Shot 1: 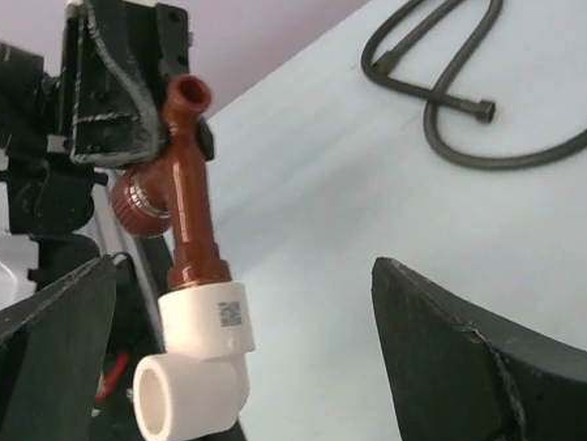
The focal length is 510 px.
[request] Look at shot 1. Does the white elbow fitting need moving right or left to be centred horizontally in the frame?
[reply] right
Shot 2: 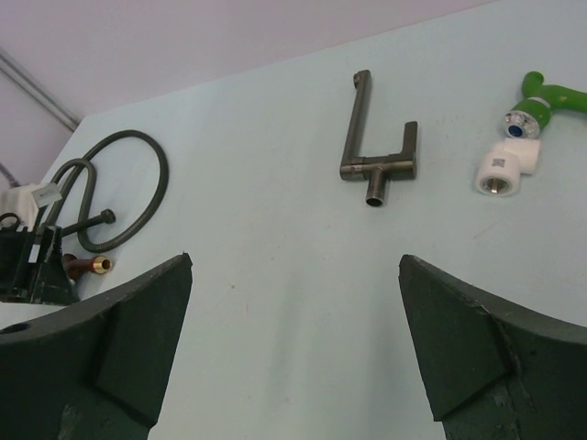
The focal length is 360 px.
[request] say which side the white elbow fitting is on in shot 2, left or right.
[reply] right
